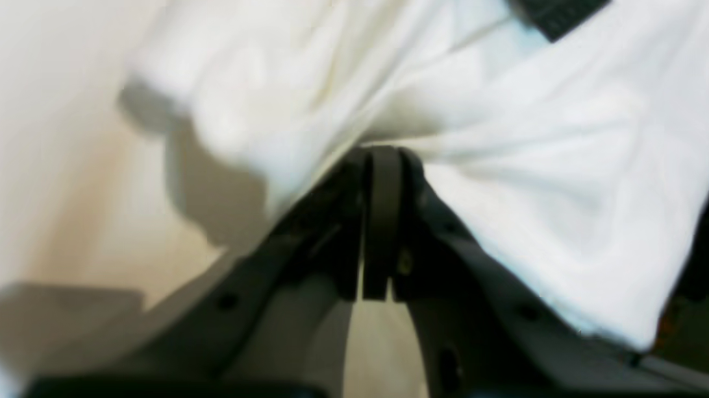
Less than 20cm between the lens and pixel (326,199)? yes
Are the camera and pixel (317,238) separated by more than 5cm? yes
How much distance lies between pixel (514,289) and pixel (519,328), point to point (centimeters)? That's roughly 1.1cm.
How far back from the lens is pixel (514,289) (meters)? Pixel (514,289) sits about 0.067m away.
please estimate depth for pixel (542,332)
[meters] Pixel (542,332) sits about 0.057m away.
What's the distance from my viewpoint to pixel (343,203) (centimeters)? Roughly 9.6cm from the viewpoint.
